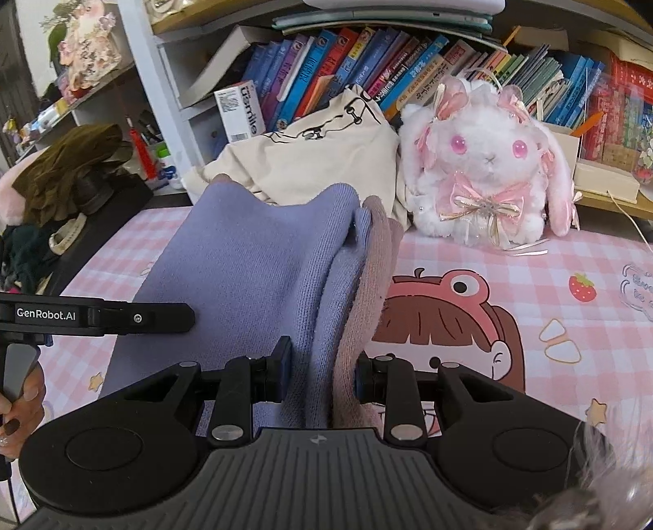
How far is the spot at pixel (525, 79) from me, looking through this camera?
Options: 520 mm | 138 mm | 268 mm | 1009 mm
268 mm

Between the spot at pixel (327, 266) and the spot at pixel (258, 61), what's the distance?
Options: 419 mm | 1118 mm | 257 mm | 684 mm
419 mm

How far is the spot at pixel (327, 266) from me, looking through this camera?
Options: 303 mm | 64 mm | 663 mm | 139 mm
139 mm

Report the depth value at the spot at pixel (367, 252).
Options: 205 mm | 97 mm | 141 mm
141 mm

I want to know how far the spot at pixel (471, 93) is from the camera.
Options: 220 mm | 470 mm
220 mm

